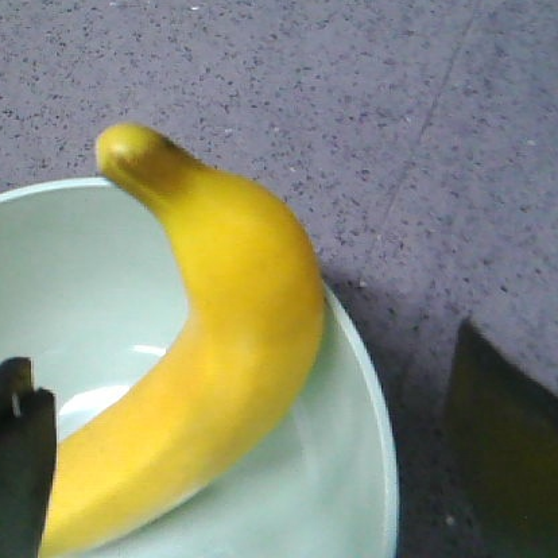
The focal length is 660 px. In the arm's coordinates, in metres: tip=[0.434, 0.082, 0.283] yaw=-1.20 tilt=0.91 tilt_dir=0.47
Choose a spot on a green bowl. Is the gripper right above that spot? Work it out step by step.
Green bowl: at (54, 274)
Spot straight below the gripper: (299, 513)
Offset right in the image ≈ -0.088 m
Offset up in the image ≈ 0.086 m
Image right, in the arm's axes = (cos(yaw), sin(yaw)) = (cos(-1.20), sin(-1.20)) = (0.362, -0.932)
Image up, in the arm's axes = (-sin(yaw), cos(yaw)) = (0.932, 0.362)
Move = offset right * image right + offset up * image up = -0.088 * (0.362, -0.932) + 0.086 * (0.932, 0.362) = (0.048, 0.113) m
Target = tip + move = (0.434, 0.082) + (0.048, 0.113) = (0.482, 0.195) m
Distance to move = sqrt(0.048^2 + 0.113^2) = 0.123 m
Lined up (within 0.02 m)? 0.123 >= 0.02, so no
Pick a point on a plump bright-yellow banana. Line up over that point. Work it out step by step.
Plump bright-yellow banana: at (237, 365)
Spot straight below the gripper: (299, 513)
Offset right in the image ≈ -0.010 m
Offset up in the image ≈ 0.027 m
Image right, in the arm's axes = (cos(yaw), sin(yaw)) = (cos(-1.20), sin(-1.20)) = (0.362, -0.932)
Image up, in the arm's axes = (-sin(yaw), cos(yaw)) = (0.932, 0.362)
Move = offset right * image right + offset up * image up = -0.010 * (0.362, -0.932) + 0.027 * (0.932, 0.362) = (0.022, 0.019) m
Target = tip + move = (0.434, 0.082) + (0.022, 0.019) = (0.456, 0.101) m
Distance to move = sqrt(0.022^2 + 0.019^2) = 0.029 m
Lined up to begin with (within 0.02 m)? 0.029 >= 0.02, so no
